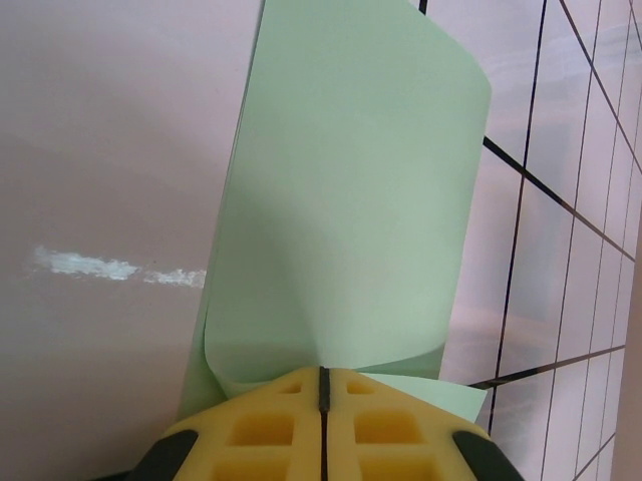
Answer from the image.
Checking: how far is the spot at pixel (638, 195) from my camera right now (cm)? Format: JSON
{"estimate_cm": 44.7}

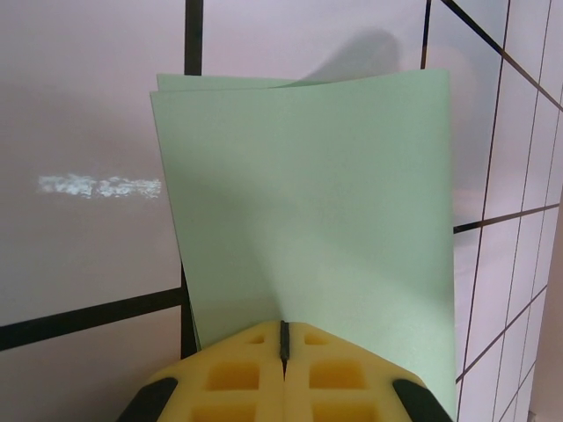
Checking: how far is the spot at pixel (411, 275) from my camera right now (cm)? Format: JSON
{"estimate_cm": 11.6}

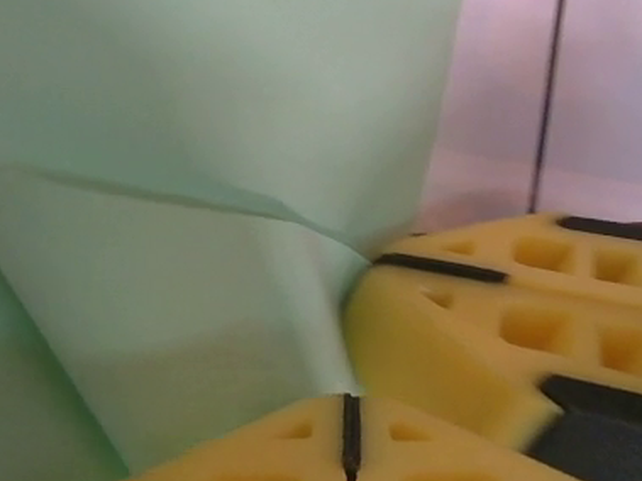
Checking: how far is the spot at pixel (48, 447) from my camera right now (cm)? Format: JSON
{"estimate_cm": 8.5}

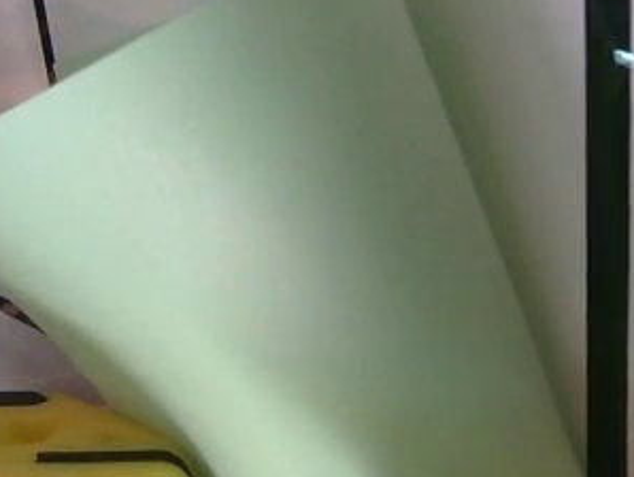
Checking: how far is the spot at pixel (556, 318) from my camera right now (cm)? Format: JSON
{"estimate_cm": 7.1}

